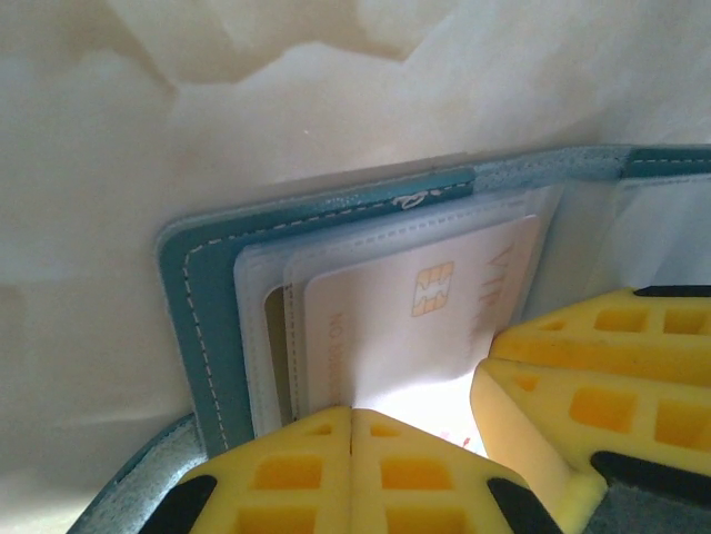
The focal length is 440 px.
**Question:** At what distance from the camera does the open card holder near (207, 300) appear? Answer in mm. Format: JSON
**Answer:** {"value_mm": 68}

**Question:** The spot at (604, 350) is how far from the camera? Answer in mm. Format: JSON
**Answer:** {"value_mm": 92}

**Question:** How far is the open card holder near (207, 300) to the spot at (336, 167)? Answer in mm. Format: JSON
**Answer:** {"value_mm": 29}

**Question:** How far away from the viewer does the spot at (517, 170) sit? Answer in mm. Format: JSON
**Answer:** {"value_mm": 88}

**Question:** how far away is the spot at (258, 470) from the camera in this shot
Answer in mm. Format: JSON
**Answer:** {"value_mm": 69}

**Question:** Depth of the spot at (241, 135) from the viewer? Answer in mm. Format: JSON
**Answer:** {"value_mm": 61}

